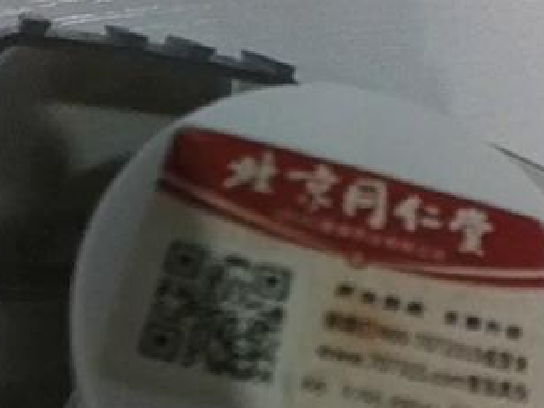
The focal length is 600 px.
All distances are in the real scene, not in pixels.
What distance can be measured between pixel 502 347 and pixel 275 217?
0.025 m

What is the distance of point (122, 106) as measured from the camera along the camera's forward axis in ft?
0.261

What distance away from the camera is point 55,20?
0.241 ft

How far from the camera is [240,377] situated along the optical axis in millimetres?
47

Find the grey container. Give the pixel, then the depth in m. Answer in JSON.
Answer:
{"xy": [11, 243], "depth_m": 0.079}

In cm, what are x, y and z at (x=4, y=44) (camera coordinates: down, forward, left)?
(-2.1, 7.1, 3.4)

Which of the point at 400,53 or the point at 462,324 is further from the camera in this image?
the point at 400,53

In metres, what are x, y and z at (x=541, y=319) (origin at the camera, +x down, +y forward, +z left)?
(0.011, 0.054, -0.026)

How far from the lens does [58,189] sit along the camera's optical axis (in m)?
0.079

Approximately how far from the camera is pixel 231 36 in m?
0.085

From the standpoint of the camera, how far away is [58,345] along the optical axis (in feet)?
0.283

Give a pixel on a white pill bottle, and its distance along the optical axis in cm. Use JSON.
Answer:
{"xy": [319, 384], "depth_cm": 4.7}

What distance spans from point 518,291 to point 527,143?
0.242 ft

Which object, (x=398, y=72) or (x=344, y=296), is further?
(x=398, y=72)

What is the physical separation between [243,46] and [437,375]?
0.056 metres

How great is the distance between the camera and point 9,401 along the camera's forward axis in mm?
86

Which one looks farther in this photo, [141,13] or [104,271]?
[141,13]

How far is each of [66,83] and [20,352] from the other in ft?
0.134

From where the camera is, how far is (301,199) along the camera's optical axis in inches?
2.33
